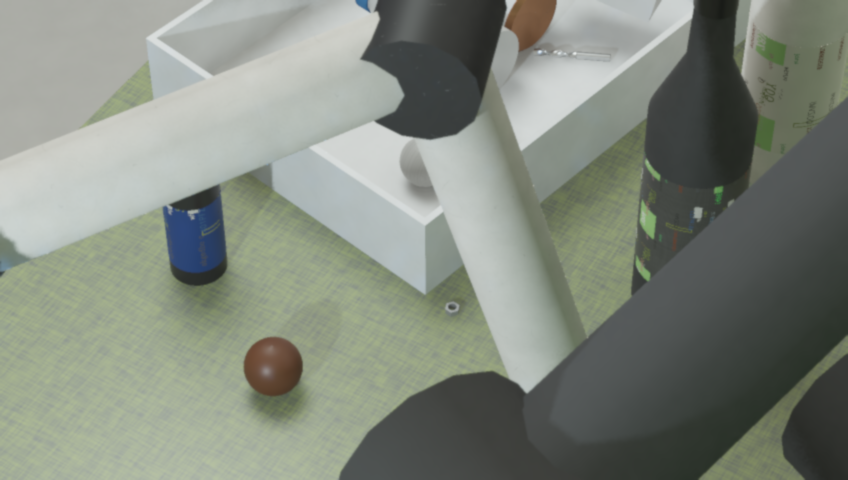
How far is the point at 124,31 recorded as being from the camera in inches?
125.31

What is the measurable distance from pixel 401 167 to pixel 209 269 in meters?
0.174

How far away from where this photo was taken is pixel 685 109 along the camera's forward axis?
1.526m

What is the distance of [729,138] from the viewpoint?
5.029ft

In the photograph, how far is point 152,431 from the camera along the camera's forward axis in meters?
1.607

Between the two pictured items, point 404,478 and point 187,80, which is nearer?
point 404,478

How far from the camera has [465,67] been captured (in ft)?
3.780

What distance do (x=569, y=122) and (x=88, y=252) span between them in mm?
380

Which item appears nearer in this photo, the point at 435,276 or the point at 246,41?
the point at 435,276

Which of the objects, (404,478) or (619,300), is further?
(619,300)

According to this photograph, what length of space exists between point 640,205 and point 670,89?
0.115 m

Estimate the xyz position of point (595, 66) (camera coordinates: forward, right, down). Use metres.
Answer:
(1.863, 0.141, -0.143)

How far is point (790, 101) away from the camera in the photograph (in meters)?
1.699

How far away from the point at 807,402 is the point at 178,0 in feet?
6.502

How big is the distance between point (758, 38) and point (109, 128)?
2.216 feet

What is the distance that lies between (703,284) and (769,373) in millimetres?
50

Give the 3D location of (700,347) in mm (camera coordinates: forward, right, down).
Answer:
(1023, 125, 49)

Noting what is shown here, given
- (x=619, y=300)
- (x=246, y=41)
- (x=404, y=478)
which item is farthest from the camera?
(x=246, y=41)

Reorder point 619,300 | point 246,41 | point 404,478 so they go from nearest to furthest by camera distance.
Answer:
point 404,478 → point 619,300 → point 246,41

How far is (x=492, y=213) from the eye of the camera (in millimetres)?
1244

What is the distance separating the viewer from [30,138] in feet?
9.959

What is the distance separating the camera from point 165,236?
1.737 metres

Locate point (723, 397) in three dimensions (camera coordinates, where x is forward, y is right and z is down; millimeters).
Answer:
(1024, 135, 71)
